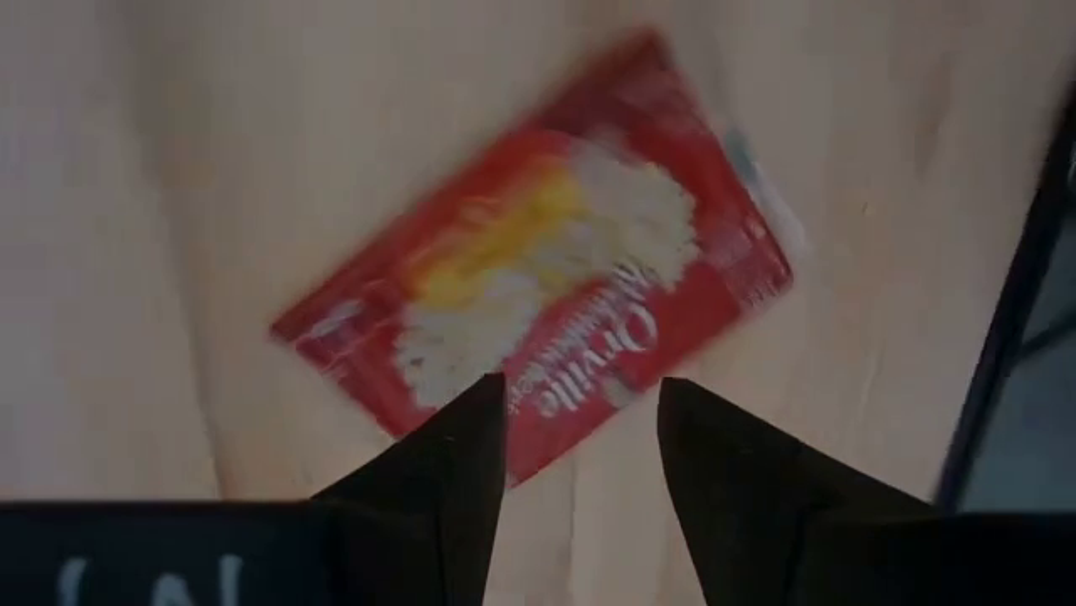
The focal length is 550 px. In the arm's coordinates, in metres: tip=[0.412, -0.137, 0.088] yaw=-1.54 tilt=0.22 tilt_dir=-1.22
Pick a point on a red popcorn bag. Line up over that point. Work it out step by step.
Red popcorn bag: at (580, 260)
Spot straight below the gripper: (519, 294)
Error right in the picture ≈ 0.022 m
Error up in the picture ≈ 0.011 m
Picture right, in the arm's axes = (cos(yaw), sin(yaw)) = (cos(-1.54), sin(-1.54)) = (0.031, -1.000)
Picture up, in the arm's axes = (-sin(yaw), cos(yaw)) = (1.000, 0.031)
Move = error right × picture right + error up × picture up = 0.022 × (0.031, -1.000) + 0.011 × (1.000, 0.031) = (0.012, -0.022) m
New position = tip + move = (0.412, -0.137) + (0.012, -0.022) = (0.424, -0.159) m
Distance to move = √(0.012² + (-0.022)²) = 0.025 m
Lined up before the move (within 0.02 m)? 0.025 ≥ 0.02, so no
